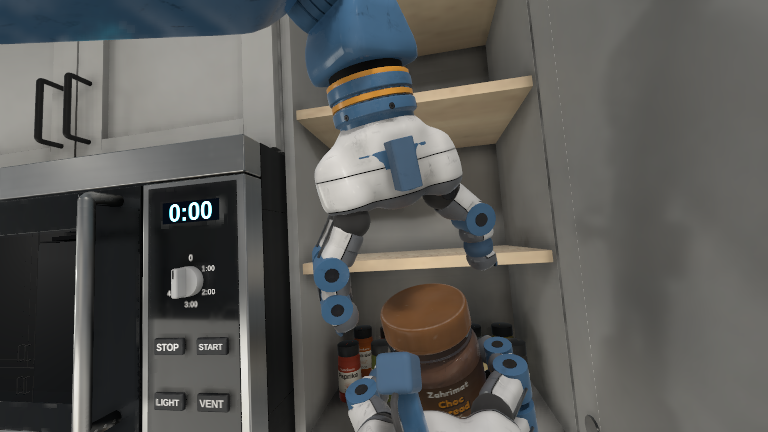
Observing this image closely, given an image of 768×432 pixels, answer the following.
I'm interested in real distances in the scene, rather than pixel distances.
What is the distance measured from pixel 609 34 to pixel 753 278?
0.706ft

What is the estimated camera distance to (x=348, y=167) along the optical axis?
0.187 m

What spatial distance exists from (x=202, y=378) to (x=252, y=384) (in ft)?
0.225

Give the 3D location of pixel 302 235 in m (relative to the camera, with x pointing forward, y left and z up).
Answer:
(0.498, 0.140, -0.034)

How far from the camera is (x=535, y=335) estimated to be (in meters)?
0.533

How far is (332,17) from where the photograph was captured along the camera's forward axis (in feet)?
0.556

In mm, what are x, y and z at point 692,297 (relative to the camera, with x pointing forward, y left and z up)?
(190, -203, -54)

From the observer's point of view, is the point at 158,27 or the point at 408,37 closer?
the point at 158,27

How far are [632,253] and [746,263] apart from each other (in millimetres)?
91

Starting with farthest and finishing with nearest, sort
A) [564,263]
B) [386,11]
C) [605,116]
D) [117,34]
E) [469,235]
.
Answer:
[564,263], [605,116], [469,235], [386,11], [117,34]

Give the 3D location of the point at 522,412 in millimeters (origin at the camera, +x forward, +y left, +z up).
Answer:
(200, -96, -136)

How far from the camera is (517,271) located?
617 millimetres

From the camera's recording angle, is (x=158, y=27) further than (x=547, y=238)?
No

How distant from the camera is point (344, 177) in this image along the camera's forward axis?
18.5 cm

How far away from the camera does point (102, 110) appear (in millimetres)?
545

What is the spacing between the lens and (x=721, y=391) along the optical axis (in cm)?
17.6

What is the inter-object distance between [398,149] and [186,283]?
365 millimetres

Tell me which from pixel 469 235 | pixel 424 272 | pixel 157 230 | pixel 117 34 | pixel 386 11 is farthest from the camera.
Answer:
pixel 424 272

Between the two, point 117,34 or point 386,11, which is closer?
point 117,34

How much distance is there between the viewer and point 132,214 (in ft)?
1.373

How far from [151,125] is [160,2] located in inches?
21.24

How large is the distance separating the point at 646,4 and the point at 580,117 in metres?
0.113

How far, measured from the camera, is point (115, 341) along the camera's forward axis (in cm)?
40.8
